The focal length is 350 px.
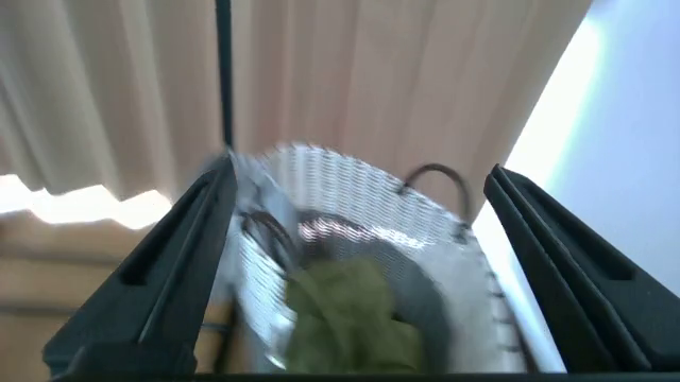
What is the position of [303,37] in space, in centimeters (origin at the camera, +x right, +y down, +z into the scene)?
(-7.6, -36.8, 81.8)

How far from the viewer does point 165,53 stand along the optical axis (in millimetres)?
793

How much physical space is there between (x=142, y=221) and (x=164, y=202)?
0.268ft

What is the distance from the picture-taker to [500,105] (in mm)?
942

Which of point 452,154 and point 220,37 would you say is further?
point 452,154

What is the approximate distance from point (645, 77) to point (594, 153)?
15.3 centimetres

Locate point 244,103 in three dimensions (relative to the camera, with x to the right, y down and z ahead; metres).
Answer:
(-0.234, -0.230, 0.895)

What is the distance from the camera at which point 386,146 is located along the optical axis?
1.034 m

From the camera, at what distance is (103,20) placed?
728 mm

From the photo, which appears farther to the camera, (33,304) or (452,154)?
(452,154)

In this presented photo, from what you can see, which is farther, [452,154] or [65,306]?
[452,154]

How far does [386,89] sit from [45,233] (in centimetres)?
98.6

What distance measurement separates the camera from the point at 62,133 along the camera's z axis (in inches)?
33.96

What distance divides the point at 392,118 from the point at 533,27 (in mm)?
400

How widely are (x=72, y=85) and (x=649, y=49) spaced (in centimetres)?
119.5

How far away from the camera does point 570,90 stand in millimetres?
733

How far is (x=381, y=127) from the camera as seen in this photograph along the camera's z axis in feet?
3.261

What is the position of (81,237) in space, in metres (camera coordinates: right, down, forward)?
(-0.680, 0.120, 0.919)

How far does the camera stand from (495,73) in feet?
2.982

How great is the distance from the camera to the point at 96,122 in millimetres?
860

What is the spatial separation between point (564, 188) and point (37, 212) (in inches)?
53.24
